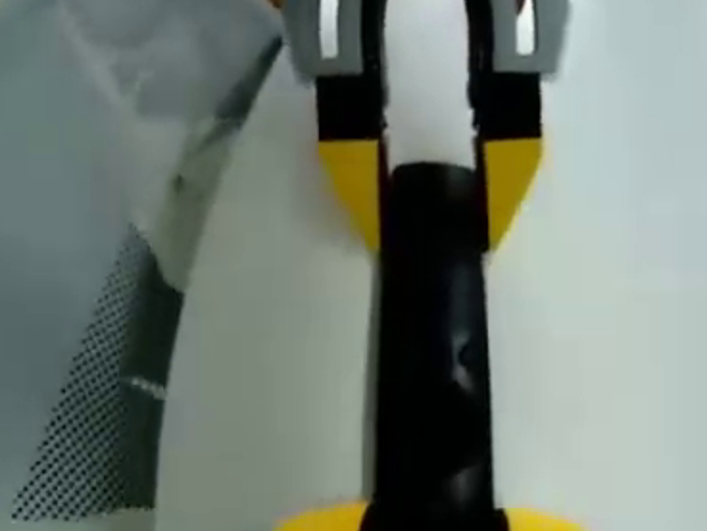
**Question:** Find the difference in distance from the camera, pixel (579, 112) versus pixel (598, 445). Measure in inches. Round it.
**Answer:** 3

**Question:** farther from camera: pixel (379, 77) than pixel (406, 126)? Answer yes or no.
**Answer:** No

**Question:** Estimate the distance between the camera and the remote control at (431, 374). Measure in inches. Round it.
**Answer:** 5

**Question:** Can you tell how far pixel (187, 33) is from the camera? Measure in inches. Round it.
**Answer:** 9

